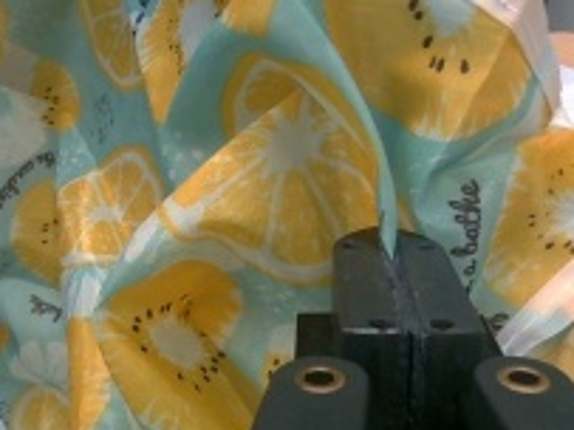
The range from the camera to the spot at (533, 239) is 4.6 in.
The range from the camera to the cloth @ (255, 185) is 4.8 in.
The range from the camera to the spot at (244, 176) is 4.8 in.
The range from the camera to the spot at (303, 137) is 4.7 in.
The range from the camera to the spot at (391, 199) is 4.4 in.
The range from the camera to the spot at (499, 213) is 4.6 in.
